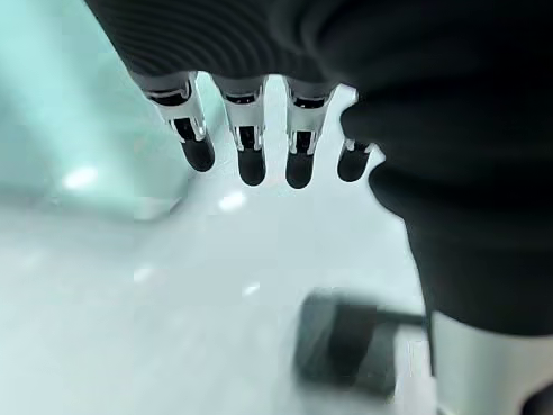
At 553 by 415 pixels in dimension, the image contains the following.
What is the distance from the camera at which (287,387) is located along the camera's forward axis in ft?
0.77

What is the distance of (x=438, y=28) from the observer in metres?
0.05

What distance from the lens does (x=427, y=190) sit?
0.206 feet

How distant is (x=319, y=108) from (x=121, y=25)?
8.5 centimetres

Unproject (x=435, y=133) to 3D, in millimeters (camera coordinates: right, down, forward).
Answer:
(25, -11, 56)

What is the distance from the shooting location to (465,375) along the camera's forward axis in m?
0.08

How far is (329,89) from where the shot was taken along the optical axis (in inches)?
5.27

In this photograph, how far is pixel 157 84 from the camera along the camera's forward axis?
11.9 centimetres

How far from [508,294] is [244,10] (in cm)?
7.4

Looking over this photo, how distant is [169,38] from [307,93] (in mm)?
60

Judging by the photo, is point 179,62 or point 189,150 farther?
point 189,150

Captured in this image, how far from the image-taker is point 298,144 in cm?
17.5

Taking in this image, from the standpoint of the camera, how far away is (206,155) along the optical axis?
0.606 feet

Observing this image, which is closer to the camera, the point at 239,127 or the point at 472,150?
the point at 472,150

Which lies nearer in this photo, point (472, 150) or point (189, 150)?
point (472, 150)

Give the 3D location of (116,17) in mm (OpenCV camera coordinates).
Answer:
(-37, -43, 85)
